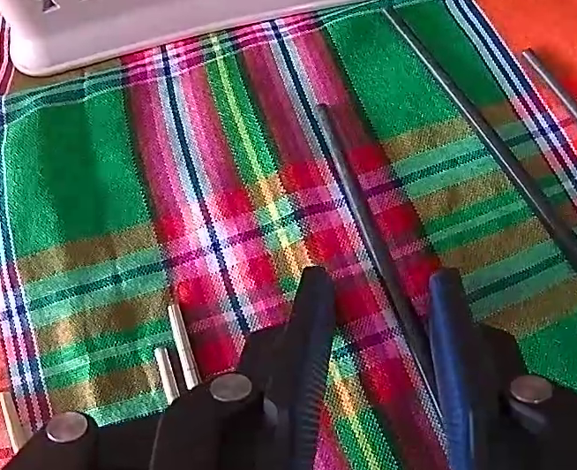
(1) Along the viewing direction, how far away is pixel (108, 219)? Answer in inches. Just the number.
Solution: 5.6
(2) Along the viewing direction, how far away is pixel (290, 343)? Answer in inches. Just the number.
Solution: 3.7
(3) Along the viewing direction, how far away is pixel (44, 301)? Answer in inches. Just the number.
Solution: 5.3
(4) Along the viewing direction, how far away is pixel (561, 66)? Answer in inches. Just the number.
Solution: 5.9
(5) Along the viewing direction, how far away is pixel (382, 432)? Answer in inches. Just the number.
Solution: 4.6
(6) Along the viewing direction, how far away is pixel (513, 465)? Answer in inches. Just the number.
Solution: 2.6
